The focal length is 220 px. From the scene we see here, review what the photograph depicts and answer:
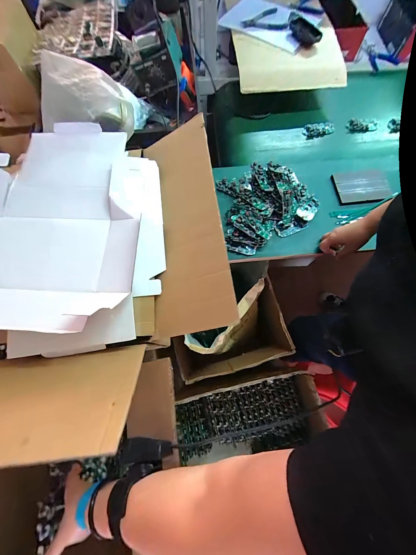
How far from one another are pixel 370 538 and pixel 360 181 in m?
0.731

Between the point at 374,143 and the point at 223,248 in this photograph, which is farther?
the point at 374,143

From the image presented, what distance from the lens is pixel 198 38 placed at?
69.3 centimetres

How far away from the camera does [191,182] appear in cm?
49.7

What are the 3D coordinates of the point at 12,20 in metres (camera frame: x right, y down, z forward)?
(-0.510, -0.672, 0.577)

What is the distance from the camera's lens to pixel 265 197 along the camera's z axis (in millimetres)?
587

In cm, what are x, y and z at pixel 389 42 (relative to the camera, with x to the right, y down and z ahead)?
(62.0, -80.5, 75.6)

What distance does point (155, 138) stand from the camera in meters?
0.594

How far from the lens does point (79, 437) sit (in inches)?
11.02

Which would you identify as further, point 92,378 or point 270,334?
point 270,334

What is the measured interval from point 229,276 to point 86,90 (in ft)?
1.666

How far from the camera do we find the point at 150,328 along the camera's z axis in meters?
0.422

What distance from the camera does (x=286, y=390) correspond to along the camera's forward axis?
826 mm

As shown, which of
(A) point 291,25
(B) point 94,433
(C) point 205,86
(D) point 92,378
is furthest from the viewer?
(C) point 205,86

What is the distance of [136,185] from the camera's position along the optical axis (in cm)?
45.7

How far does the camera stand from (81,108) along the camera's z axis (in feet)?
1.600

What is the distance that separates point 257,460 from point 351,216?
2.029 ft

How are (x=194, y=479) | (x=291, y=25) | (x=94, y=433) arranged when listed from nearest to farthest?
(x=194, y=479), (x=94, y=433), (x=291, y=25)

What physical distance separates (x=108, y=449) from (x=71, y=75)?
71.2cm

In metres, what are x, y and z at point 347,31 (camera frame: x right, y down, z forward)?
(0.441, -0.776, 0.697)

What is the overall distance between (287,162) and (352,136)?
0.730 ft

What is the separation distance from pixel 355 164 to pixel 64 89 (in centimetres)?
78.0

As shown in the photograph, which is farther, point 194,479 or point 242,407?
point 242,407
